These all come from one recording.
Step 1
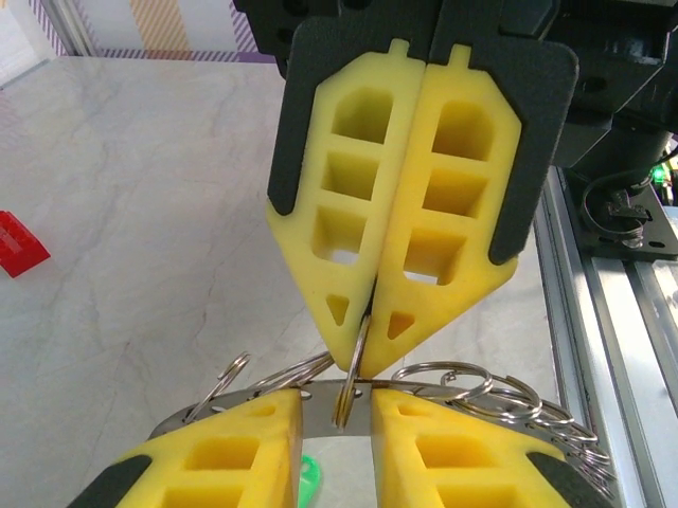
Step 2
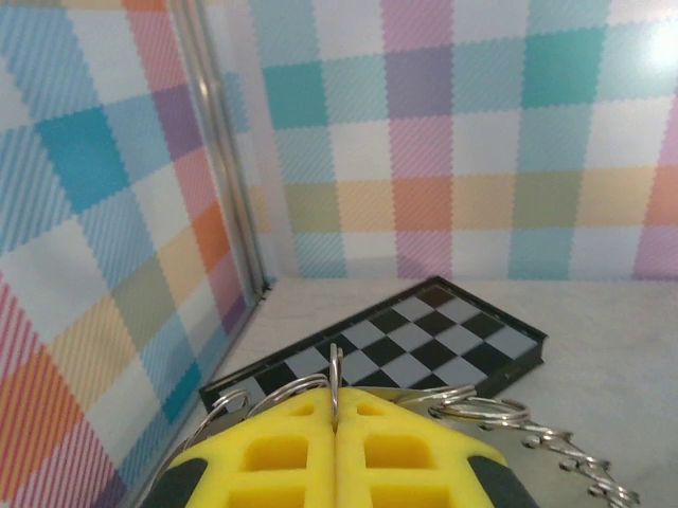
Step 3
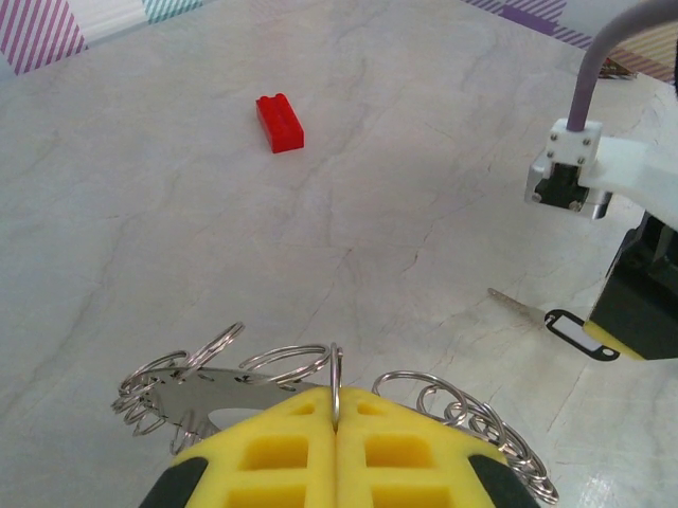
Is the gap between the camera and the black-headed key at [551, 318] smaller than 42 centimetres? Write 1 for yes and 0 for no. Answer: 1
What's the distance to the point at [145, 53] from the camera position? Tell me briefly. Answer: Maybe 49.6 centimetres.
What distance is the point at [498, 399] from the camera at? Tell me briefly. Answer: 27.4 centimetres, roughly.
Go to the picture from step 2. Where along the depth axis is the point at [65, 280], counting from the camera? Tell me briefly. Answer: Looks like 38.2 centimetres.
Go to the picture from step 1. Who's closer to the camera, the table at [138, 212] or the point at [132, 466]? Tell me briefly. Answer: The point at [132, 466], by the look of it.
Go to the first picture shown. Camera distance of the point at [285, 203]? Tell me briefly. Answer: Close to 8.2 centimetres.
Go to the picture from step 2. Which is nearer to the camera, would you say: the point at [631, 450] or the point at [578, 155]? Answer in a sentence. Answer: It looks like the point at [631, 450] is nearer.
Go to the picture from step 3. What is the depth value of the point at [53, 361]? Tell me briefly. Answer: About 27.4 centimetres from the camera.
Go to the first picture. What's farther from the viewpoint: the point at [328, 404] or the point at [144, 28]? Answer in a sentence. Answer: The point at [144, 28] sits farther back.
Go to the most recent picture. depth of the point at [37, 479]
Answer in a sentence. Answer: It's about 23.4 centimetres away.
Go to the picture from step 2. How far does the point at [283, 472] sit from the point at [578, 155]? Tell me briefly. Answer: Roughly 62.5 centimetres.
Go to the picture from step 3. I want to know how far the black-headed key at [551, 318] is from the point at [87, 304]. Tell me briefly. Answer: roughly 34.0 centimetres
